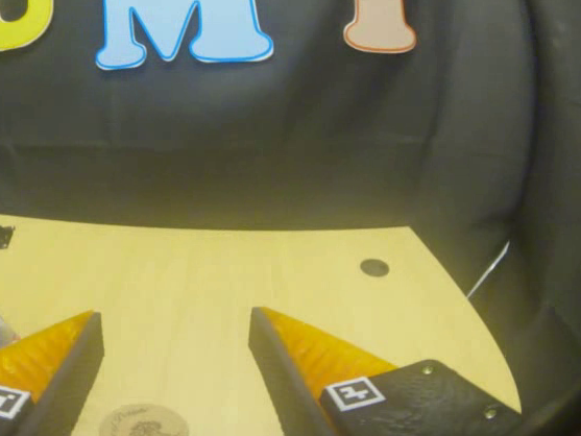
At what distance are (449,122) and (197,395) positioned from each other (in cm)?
63.5

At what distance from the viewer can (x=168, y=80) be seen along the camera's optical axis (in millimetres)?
526

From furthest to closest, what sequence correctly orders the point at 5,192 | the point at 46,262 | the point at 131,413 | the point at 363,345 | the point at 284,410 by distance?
the point at 5,192 → the point at 46,262 → the point at 363,345 → the point at 131,413 → the point at 284,410

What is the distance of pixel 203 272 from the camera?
0.523 m

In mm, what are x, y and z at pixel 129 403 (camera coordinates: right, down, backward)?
(-139, 226, -269)

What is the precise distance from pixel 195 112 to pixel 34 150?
40.2cm

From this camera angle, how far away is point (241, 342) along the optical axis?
39.2cm

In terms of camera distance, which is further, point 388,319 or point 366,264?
point 366,264

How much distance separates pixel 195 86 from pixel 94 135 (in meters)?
0.250

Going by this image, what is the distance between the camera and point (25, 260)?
1.486 feet

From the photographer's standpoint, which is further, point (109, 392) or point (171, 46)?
point (171, 46)

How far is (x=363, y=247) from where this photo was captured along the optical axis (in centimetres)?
63.3

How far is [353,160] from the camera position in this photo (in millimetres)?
625

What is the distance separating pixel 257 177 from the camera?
0.635 metres

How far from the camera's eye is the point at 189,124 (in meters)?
0.572

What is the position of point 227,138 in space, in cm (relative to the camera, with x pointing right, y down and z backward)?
(-11.1, -16.6, -58.9)

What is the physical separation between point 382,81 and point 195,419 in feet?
2.026

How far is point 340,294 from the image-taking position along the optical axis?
1.649 ft

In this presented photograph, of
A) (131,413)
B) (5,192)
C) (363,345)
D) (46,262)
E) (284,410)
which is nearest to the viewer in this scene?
(284,410)

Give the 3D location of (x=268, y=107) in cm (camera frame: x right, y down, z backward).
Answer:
(-3.1, -21.7, -56.0)

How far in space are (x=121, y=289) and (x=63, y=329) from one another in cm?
37.7

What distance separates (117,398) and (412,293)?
1.447 ft

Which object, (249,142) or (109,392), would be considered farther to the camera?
(249,142)
